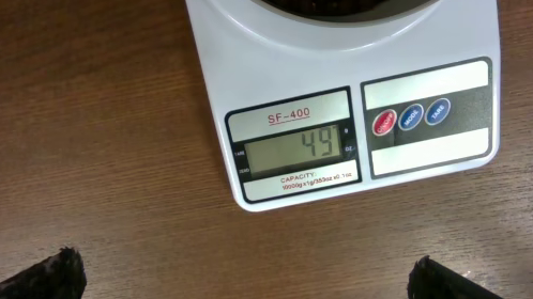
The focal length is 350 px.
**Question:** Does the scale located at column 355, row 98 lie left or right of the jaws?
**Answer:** Right, as far as I can tell.

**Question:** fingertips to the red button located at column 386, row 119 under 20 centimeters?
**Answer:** Yep.

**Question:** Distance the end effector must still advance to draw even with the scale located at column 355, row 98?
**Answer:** 10.8 centimeters forward.

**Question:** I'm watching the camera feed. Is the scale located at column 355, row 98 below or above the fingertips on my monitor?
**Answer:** In the image, the scale located at column 355, row 98 is above the fingertips.

